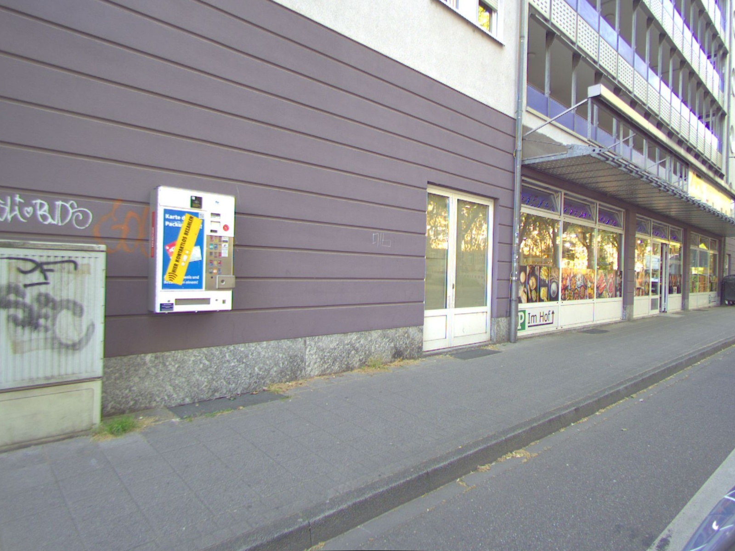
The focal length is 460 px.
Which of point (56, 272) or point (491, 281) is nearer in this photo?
point (56, 272)

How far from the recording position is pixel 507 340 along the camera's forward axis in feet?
26.3

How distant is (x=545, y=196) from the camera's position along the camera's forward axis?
1073cm

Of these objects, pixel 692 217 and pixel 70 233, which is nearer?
pixel 70 233

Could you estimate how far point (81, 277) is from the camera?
338cm

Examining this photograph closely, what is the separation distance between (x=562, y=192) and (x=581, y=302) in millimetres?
2540

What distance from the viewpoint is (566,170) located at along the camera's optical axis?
895cm

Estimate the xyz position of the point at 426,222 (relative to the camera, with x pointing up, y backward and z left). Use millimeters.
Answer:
(730, -6507, -853)

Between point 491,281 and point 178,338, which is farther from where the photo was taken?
point 491,281

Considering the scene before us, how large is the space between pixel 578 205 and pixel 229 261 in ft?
35.8

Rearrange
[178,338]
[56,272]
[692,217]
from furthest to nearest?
[692,217] → [178,338] → [56,272]

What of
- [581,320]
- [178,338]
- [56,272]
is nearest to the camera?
[56,272]

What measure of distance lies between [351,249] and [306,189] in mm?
924

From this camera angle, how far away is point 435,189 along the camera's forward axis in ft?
22.4

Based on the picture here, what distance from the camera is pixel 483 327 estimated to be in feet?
25.6

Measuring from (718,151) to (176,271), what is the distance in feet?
79.3

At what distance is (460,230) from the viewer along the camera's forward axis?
7384mm

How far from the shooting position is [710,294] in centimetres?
1968

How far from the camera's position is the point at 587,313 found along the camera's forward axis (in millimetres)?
10771

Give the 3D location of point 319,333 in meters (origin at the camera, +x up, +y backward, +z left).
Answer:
(-0.64, -5.26, 0.55)

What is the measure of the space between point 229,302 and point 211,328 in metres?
0.29

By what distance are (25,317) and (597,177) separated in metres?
9.89

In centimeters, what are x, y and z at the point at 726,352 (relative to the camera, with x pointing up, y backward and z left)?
(-146, -890, -707)
